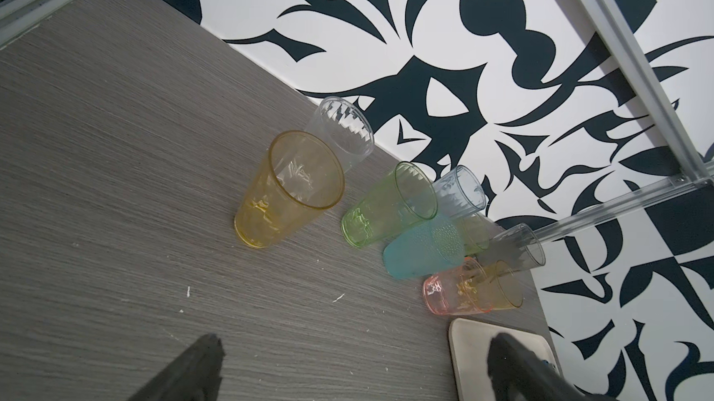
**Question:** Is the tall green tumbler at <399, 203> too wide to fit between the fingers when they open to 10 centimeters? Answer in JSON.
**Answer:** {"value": false}

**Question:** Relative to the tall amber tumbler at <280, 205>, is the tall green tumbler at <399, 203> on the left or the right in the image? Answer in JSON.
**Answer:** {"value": "right"}

